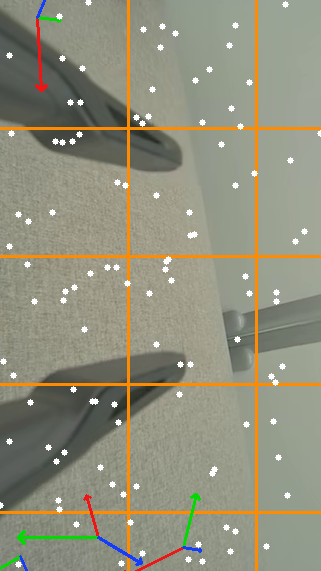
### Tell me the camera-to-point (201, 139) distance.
75.4 centimeters

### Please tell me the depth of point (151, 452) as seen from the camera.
32.1 centimeters

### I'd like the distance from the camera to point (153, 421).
32.9 centimeters

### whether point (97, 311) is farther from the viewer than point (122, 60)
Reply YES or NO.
NO

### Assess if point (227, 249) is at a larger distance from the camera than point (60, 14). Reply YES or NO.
YES

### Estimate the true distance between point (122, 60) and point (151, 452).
33.3 centimeters

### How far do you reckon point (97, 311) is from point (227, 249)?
42.9 centimeters

